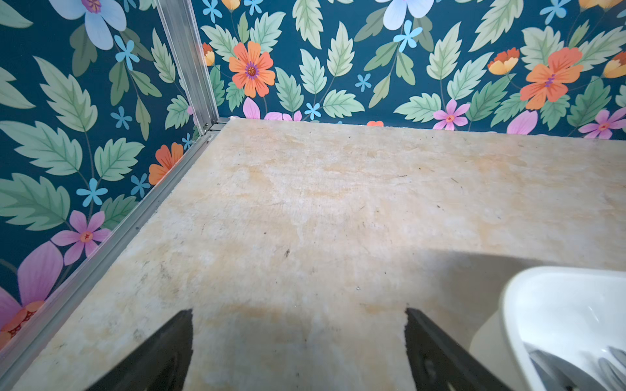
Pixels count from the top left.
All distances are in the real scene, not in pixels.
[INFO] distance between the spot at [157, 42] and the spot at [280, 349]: 41.7 cm
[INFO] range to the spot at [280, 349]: 16.1 cm
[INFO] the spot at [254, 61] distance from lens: 38.9 cm
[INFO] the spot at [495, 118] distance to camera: 38.4 cm
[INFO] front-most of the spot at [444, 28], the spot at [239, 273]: The spot at [239, 273]
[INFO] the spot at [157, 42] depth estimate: 32.9 cm
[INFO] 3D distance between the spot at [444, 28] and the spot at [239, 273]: 41.7 cm
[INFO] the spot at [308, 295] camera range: 18.6 cm
